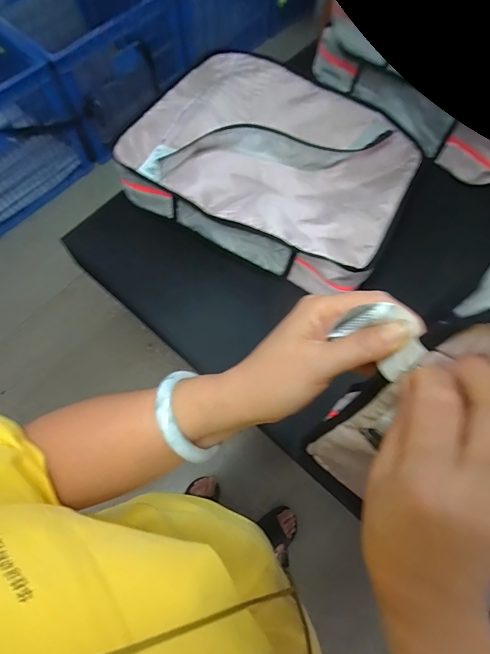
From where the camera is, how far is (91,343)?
1.462 m

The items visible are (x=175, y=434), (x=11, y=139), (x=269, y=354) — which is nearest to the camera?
(x=269, y=354)

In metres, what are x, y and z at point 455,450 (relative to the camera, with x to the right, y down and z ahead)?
(0.093, 0.055, 0.161)

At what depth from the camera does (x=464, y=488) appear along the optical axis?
0.154 m

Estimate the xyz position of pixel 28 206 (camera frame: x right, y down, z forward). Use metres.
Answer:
(-0.993, -0.553, 1.667)

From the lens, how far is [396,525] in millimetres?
173

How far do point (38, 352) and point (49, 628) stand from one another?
1.437 metres

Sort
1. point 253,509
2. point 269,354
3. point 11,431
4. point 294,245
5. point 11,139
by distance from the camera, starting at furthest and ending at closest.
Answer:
point 11,139 → point 253,509 → point 294,245 → point 11,431 → point 269,354

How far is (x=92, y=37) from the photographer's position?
1334mm

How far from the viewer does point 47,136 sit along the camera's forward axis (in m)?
1.496

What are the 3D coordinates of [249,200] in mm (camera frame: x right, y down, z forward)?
(7, -213, 612)

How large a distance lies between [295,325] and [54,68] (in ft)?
5.211

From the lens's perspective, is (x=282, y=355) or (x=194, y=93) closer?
(x=282, y=355)

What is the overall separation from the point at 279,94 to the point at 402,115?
0.283 m

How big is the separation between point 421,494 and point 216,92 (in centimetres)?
74.5

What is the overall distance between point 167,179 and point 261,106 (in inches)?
9.44

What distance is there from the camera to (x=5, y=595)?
0.546 ft

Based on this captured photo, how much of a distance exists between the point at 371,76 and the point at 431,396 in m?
0.857

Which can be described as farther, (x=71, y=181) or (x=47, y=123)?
(x=71, y=181)

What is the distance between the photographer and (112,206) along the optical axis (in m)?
0.737

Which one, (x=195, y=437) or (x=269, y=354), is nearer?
(x=269, y=354)

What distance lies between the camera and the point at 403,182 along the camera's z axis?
65.6 centimetres

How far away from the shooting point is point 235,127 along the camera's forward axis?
25.78 inches
